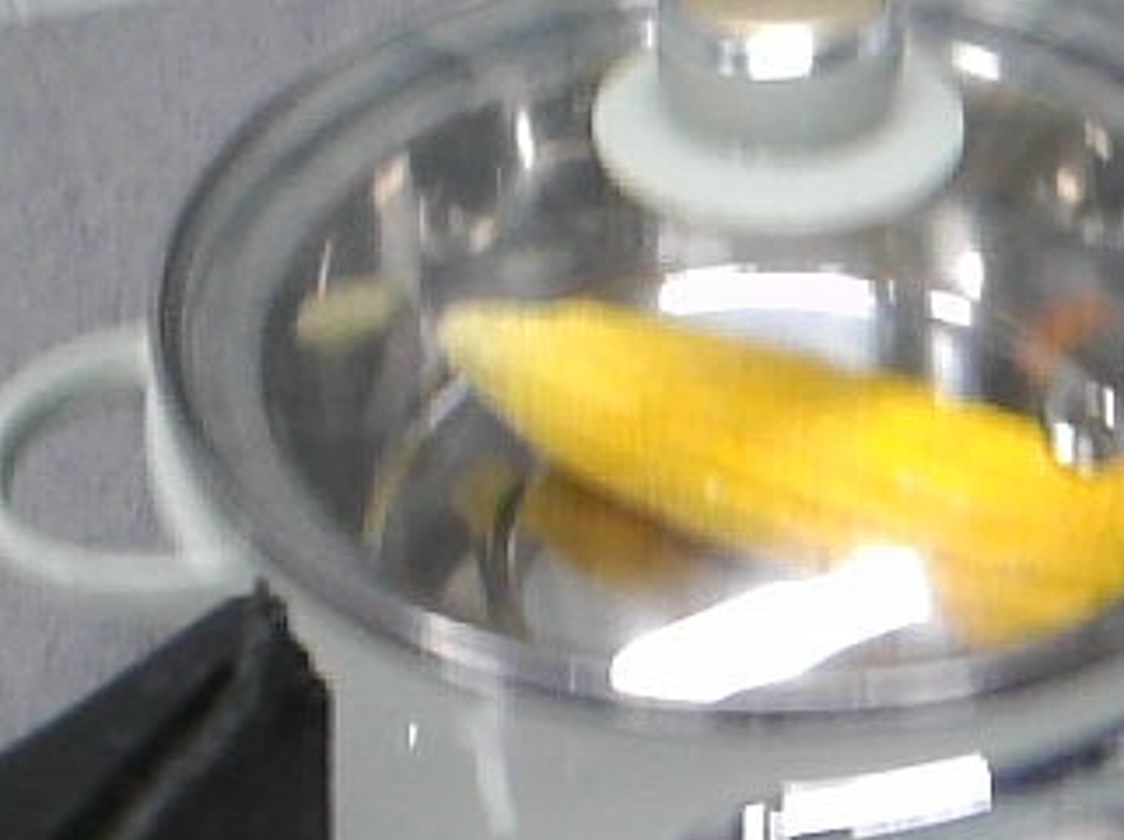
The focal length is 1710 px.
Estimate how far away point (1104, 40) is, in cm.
40.1
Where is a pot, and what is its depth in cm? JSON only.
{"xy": [758, 733], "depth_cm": 25.6}
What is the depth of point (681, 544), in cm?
37.7
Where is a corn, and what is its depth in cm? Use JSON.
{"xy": [789, 456], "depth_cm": 36.0}
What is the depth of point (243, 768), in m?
0.10
